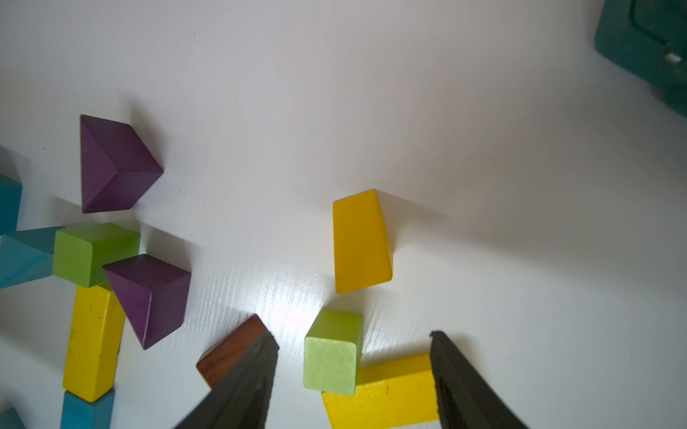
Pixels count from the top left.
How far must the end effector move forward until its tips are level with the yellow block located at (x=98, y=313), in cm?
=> It's 6.2 cm.
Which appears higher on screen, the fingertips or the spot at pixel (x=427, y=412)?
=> In the picture, the fingertips appear higher than the spot at pixel (x=427, y=412).
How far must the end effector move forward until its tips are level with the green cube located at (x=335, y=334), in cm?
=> It's 2.9 cm.
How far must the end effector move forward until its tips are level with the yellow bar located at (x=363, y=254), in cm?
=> It's 3.9 cm.
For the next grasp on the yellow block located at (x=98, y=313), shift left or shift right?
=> Left.
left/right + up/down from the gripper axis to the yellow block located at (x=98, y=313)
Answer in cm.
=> Move 18.4 cm left and 5.4 cm down.
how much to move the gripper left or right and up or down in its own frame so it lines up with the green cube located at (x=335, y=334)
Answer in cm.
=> The gripper should go 0.9 cm left and 3.1 cm down.
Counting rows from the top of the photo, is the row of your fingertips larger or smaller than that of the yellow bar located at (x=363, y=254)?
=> The row number is larger for the fingertips.
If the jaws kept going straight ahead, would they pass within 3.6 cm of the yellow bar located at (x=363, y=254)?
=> yes
